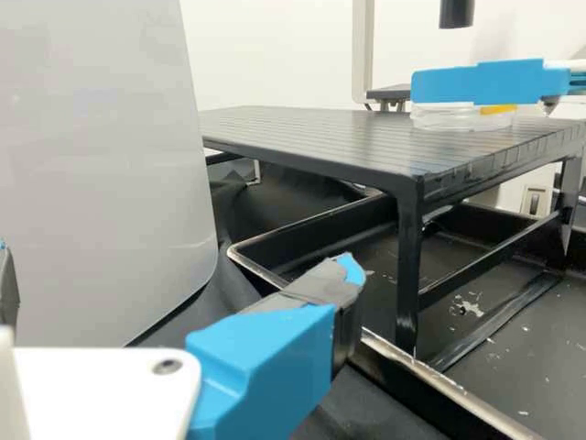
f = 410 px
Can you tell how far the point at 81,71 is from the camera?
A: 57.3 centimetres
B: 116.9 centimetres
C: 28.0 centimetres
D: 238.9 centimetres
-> C
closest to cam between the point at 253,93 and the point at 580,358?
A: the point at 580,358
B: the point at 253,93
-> A
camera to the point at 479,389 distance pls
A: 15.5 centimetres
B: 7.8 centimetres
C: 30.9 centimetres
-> C
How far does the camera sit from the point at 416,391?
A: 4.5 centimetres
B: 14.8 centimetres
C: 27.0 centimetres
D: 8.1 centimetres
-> C
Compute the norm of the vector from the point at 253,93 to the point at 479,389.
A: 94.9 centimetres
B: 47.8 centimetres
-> A
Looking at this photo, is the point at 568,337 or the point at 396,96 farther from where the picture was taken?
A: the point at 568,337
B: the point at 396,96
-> B
